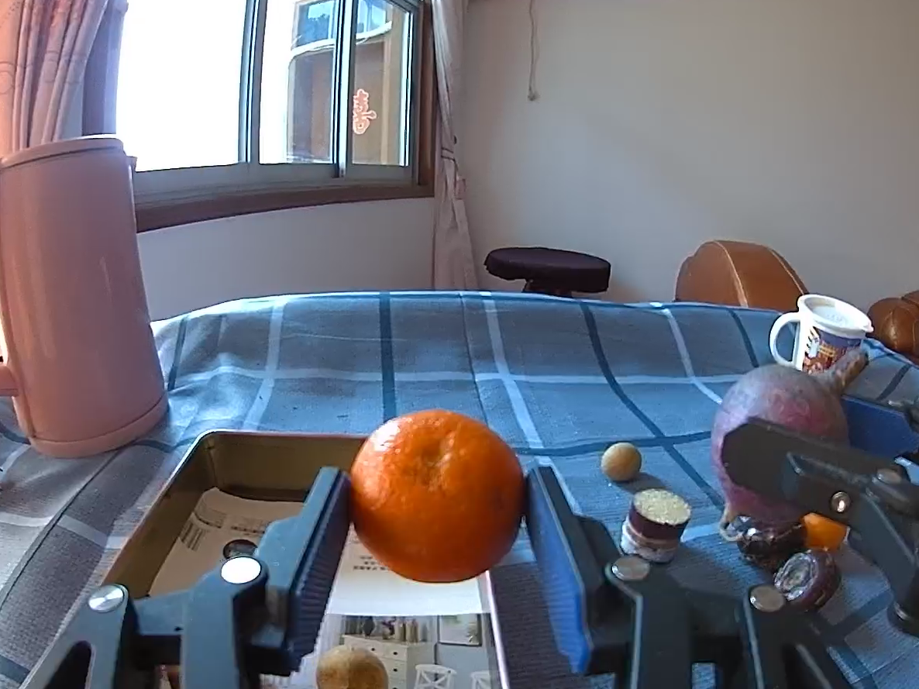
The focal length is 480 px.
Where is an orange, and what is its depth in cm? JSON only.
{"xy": [435, 480], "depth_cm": 10.8}
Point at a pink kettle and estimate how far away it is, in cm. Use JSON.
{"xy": [82, 376], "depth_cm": 27.5}
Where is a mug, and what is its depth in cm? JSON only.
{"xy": [835, 327], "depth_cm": 36.9}
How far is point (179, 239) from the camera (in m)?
1.098
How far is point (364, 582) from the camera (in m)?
0.208
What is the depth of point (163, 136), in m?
1.050
